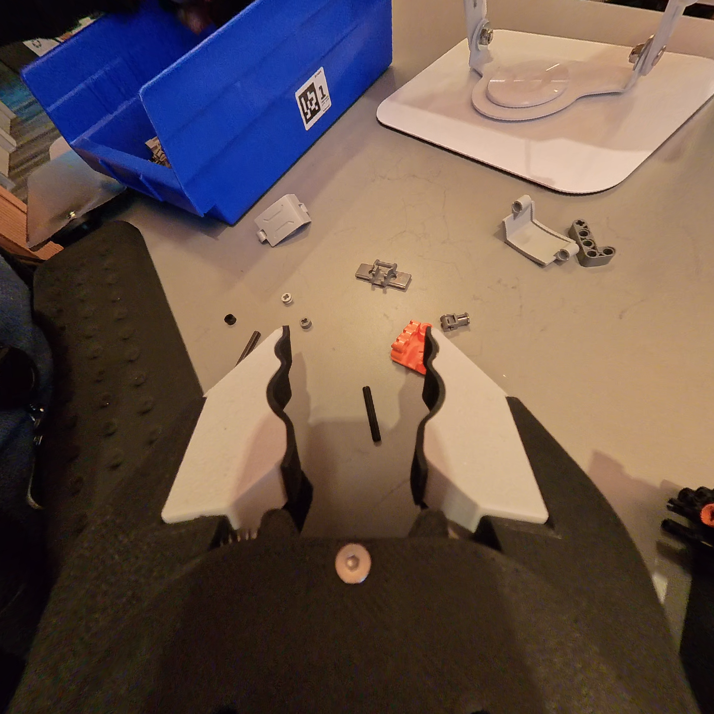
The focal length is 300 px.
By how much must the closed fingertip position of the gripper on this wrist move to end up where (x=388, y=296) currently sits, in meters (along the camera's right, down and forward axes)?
(0.020, -0.026, 0.049)

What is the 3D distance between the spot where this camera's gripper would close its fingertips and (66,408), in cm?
19.6

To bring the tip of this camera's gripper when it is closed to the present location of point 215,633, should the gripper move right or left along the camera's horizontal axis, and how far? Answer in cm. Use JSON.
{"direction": "left", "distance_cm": 2.0}

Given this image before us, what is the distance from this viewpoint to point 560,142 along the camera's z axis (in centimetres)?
22.1

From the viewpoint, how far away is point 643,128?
210mm

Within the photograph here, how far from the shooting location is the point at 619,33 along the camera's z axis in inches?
10.45

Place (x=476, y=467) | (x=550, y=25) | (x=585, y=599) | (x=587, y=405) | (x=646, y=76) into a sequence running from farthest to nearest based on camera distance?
(x=550, y=25) → (x=646, y=76) → (x=587, y=405) → (x=476, y=467) → (x=585, y=599)

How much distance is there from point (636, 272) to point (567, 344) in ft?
0.202

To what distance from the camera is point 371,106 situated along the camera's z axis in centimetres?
30.5

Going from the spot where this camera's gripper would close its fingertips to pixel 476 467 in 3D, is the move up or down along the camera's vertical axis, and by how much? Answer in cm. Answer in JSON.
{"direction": "down", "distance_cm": 4.1}

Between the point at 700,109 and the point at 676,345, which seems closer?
the point at 676,345

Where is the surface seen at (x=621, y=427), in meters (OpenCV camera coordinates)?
(0.124, 0.033, 0.140)

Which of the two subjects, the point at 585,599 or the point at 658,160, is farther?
the point at 658,160

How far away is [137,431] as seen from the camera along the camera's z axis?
174mm

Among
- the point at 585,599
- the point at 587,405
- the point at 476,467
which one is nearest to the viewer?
the point at 585,599

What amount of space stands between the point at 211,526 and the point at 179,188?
0.248 meters

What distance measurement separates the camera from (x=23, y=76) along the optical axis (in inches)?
10.44

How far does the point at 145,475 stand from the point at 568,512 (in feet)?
0.299

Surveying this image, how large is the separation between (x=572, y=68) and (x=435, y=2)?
253 mm

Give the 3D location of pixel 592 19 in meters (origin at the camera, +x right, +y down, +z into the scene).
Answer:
(0.223, -0.319, 0.283)

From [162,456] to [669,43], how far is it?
0.450 metres

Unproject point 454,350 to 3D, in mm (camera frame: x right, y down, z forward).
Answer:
(36, -2, 112)

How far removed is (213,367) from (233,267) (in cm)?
9.1

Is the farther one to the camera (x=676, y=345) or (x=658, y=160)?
(x=658, y=160)

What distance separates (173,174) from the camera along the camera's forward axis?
0.229 metres

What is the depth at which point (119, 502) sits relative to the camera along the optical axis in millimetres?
62

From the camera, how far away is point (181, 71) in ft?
0.593
